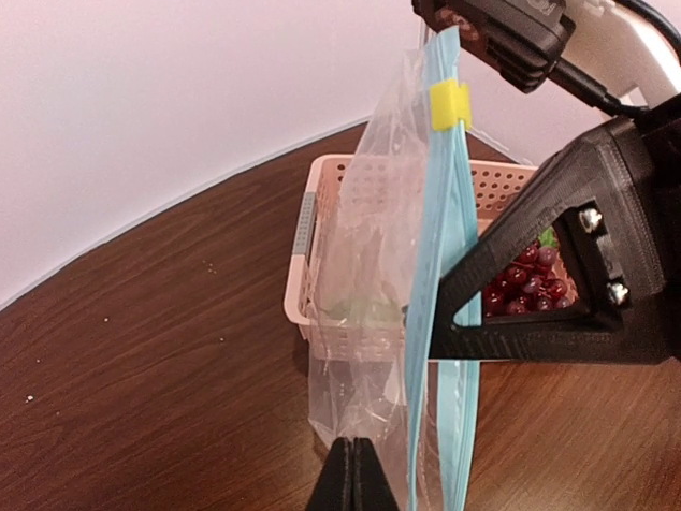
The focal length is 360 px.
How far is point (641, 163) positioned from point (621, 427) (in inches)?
12.95

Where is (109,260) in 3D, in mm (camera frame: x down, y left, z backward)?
(4, 308, -415)

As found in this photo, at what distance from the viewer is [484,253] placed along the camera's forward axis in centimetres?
9.3

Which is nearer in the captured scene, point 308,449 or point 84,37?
point 308,449

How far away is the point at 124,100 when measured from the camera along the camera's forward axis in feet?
1.224

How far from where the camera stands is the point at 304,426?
28.1cm

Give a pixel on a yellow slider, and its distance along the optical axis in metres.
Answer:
(449,104), 0.094 metres

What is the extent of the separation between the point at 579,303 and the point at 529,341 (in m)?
0.028

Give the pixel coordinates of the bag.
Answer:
(349, 319)

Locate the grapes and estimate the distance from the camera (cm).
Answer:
(526,279), 30.1 cm

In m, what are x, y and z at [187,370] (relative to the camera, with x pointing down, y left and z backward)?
(0.110, 0.148, -0.315)

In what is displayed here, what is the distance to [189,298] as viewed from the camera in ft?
1.217

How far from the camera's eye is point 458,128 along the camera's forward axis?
0.095 metres

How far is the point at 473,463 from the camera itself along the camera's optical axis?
0.824 feet

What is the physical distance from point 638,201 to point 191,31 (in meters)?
0.485

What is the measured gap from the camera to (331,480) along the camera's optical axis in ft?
0.223

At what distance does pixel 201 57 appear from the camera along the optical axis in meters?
0.402

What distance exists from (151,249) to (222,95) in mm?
231

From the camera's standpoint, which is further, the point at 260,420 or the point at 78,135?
the point at 78,135

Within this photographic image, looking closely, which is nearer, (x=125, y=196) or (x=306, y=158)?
(x=125, y=196)
